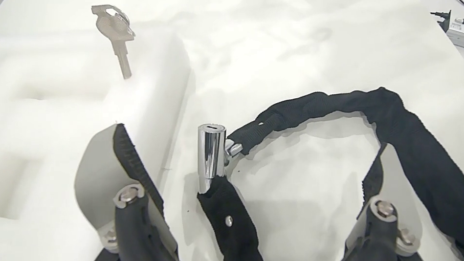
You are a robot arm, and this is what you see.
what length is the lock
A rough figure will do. 0.04 meters
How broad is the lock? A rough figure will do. 0.02 meters
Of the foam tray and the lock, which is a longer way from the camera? The foam tray
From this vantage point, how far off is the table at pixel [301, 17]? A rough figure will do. 0.27 meters
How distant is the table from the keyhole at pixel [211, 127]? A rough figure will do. 0.19 meters
